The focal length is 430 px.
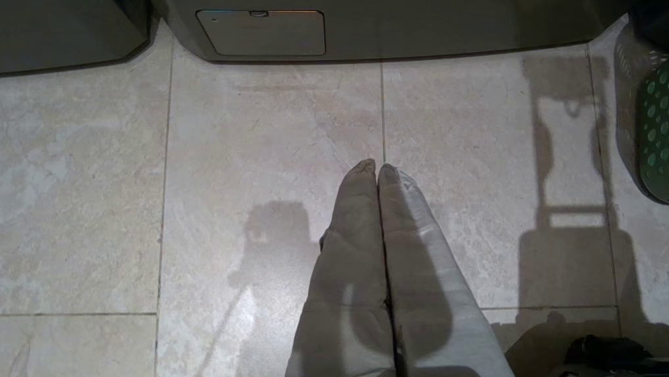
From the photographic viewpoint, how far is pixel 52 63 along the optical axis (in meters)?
0.643

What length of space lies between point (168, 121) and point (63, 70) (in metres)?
0.183

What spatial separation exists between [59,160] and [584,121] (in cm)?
79.1

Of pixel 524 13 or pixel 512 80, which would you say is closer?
pixel 524 13

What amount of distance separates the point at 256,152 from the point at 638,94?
23.31 inches

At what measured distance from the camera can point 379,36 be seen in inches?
24.45

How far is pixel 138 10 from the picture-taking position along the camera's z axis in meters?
0.637

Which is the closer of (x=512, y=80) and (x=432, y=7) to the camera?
(x=432, y=7)

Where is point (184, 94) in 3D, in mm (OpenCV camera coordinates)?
(-228, -143, 669)

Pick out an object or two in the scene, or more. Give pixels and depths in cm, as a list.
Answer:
- small access panel (260, 31): 58.9 cm

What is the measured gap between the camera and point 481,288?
613mm

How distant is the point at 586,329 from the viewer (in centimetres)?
59.9

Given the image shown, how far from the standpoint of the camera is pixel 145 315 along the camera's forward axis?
0.601 meters

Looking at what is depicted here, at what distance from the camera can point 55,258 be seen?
61.6 centimetres

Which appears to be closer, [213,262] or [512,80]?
[213,262]

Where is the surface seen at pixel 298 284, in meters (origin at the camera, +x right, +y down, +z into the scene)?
(-0.050, 0.136, 0.612)

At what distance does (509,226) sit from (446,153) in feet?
0.461

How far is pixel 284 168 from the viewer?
0.646 meters
